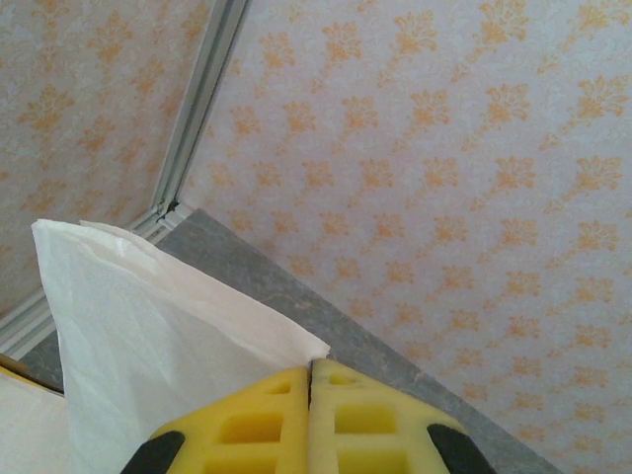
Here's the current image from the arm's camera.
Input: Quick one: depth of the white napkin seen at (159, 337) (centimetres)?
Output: 13.5 centimetres.
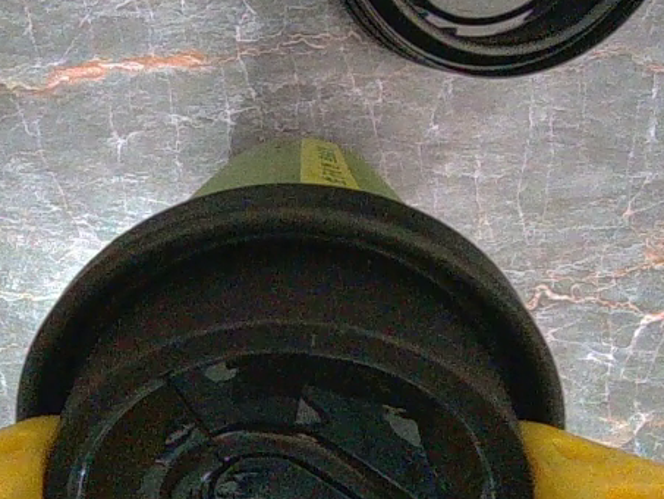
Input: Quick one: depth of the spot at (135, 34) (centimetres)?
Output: 18.3 centimetres.
